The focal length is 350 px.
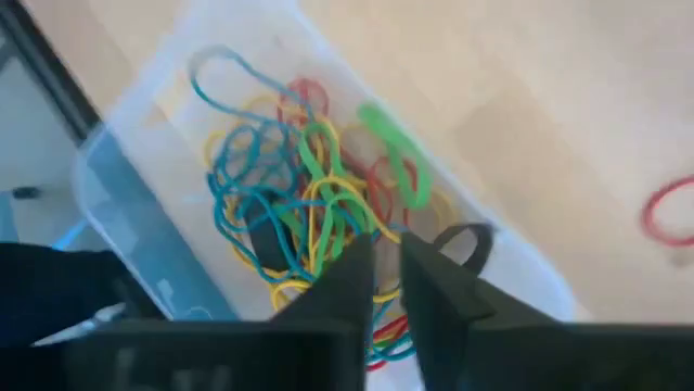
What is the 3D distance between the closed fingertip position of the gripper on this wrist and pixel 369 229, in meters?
0.072

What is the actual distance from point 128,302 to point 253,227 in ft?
0.297

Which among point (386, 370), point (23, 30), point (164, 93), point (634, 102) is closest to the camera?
point (634, 102)

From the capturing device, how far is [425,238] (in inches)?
8.26

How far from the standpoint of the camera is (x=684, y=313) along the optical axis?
18.2 centimetres

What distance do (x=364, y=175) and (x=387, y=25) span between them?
0.300ft

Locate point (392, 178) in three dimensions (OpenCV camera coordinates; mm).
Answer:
(28, -10, 210)

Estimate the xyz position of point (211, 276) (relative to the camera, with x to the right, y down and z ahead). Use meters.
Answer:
(-0.093, 0.057, 0.246)

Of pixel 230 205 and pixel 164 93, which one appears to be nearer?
pixel 230 205

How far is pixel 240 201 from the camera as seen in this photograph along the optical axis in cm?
21.3

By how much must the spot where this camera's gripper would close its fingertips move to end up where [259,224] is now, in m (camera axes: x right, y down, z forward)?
(-0.060, -0.001, 0.097)

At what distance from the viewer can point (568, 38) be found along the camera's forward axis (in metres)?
0.186

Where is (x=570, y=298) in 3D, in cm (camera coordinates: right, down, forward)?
(12.6, 5.7, 19.4)

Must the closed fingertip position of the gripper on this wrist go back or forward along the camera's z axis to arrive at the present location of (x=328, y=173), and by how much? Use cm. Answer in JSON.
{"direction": "forward", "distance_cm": 8.0}

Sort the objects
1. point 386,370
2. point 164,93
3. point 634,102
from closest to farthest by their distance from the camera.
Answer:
1. point 634,102
2. point 386,370
3. point 164,93

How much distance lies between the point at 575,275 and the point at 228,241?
0.699 ft

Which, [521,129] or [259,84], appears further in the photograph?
[259,84]

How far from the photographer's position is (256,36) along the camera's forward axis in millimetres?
227

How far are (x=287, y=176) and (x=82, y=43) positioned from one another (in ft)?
0.645

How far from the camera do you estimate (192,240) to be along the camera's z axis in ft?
0.812

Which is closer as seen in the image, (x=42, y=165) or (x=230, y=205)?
(x=230, y=205)

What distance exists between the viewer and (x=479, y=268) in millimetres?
193

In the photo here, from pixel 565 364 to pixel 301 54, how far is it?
8.56 inches

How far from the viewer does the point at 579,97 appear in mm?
187

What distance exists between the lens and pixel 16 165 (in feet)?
0.923

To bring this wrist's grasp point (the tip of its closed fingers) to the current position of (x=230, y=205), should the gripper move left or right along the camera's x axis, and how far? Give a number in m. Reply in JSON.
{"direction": "left", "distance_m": 0.082}

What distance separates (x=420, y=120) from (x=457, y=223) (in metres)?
0.064
